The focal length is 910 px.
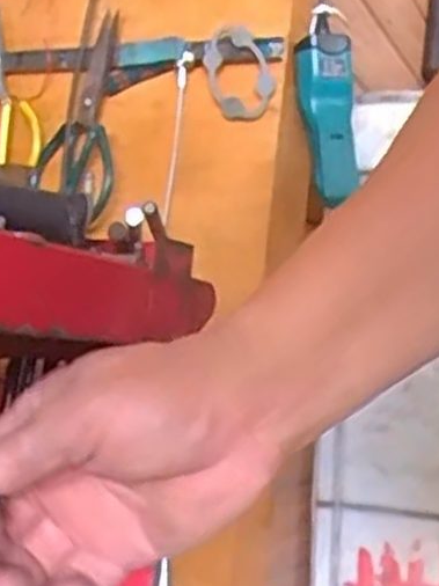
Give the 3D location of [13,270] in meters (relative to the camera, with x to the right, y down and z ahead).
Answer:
(-0.084, -0.009, 0.368)

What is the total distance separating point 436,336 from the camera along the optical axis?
0.377m

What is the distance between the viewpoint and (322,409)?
0.359 metres

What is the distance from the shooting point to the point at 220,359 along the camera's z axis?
1.133 ft

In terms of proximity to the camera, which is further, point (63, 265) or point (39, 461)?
point (63, 265)

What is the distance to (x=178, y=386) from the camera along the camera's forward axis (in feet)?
1.084

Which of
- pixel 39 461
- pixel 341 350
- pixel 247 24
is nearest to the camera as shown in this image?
pixel 39 461

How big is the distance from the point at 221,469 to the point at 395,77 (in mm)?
1106

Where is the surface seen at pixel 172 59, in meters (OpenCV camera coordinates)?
(-0.048, -0.234, 0.907)

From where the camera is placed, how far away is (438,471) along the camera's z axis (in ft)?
3.081

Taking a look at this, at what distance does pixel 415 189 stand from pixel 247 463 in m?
0.136

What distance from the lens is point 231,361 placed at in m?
0.346

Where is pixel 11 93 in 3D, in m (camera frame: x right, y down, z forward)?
(-0.231, -0.222, 1.003)

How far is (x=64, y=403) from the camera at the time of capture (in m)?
0.331

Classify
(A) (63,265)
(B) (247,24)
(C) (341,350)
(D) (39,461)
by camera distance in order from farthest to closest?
(B) (247,24) > (A) (63,265) > (C) (341,350) > (D) (39,461)

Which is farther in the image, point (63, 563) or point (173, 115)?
point (173, 115)

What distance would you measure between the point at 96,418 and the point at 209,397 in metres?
0.041

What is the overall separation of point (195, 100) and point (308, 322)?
1.941 ft

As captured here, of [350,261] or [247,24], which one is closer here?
[350,261]

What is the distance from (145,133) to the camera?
37.20 inches

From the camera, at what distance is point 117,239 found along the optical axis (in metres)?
0.512

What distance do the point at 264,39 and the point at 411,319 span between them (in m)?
0.567

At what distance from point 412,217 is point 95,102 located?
63.1 cm
